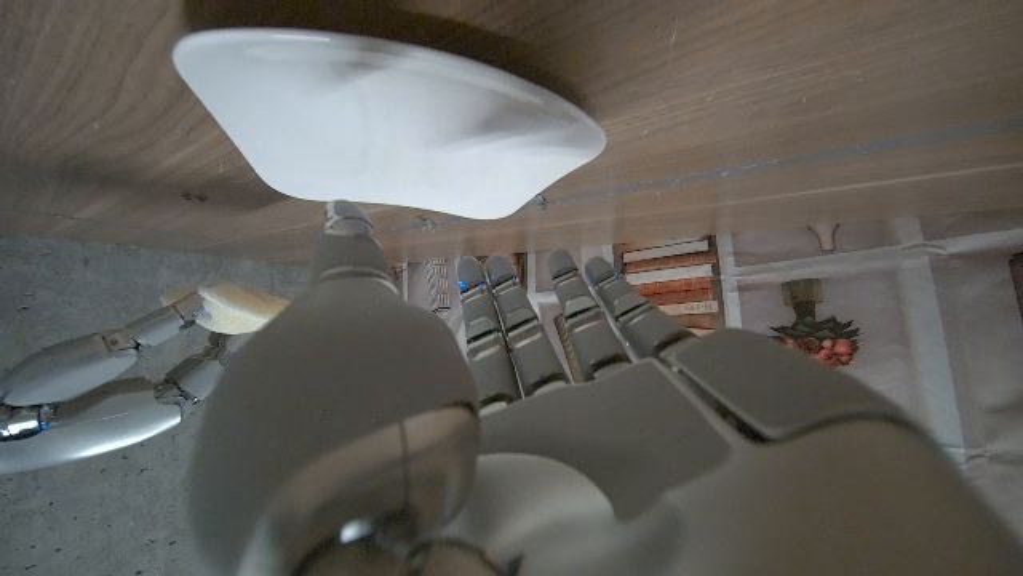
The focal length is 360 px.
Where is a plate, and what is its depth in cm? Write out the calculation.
Position in the image: (384, 119)
Edge pixels: (201, 102), (603, 148)
Size in pixels = sqrt((603 - 201)**2 + (148 - 102)**2) = 405 px
Actual size ~ 20.8 cm
Distance = focal length * actual size / size in pixels = 360 * 20.8 / 405 = 18.5 cm
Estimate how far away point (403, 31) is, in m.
0.15
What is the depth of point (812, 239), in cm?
46.7
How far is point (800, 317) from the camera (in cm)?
46.5
